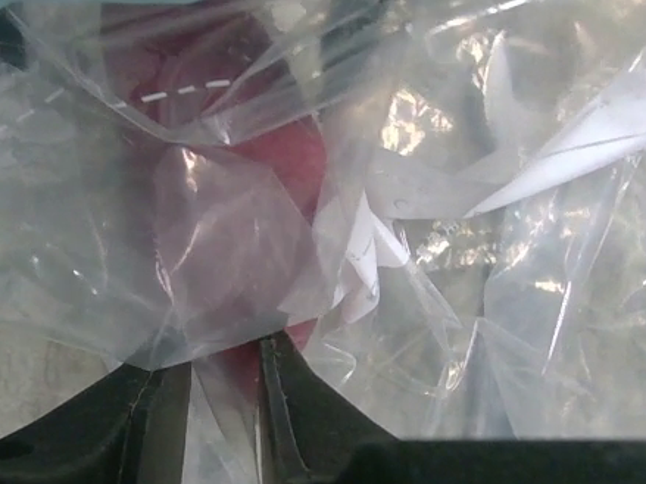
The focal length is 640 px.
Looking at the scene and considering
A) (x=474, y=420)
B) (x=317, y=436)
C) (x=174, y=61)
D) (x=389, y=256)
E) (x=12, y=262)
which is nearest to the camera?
(x=317, y=436)

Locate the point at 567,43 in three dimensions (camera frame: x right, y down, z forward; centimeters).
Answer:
(7.2, -5.9, 20.0)

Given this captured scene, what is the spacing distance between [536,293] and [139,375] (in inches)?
5.79

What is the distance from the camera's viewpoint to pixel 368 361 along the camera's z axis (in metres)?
0.199

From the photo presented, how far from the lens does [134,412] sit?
8.5 cm

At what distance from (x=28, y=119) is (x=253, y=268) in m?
0.074

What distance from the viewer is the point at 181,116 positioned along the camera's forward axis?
0.135 m

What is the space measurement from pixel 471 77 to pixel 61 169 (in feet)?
0.383

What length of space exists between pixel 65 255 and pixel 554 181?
14.4cm

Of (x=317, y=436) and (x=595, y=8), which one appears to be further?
(x=595, y=8)

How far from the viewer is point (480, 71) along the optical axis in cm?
19.0

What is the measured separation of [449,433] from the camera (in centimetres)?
20.8

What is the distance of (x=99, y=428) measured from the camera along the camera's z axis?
79 millimetres

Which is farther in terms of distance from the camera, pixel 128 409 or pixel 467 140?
pixel 467 140

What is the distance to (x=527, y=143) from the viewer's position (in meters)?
0.195

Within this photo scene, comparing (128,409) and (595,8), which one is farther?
(595,8)

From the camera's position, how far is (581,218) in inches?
8.39

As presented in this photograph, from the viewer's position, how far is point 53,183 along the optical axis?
0.519 feet

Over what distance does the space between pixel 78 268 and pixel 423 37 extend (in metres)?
0.114

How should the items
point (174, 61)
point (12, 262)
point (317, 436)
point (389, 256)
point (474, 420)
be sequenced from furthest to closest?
1. point (474, 420)
2. point (389, 256)
3. point (12, 262)
4. point (174, 61)
5. point (317, 436)

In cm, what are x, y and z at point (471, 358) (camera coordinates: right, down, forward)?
(4.6, 3.7, 20.7)

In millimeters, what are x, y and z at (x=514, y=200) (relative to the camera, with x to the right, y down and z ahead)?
(57, -12, 202)

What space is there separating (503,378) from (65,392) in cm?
13.6
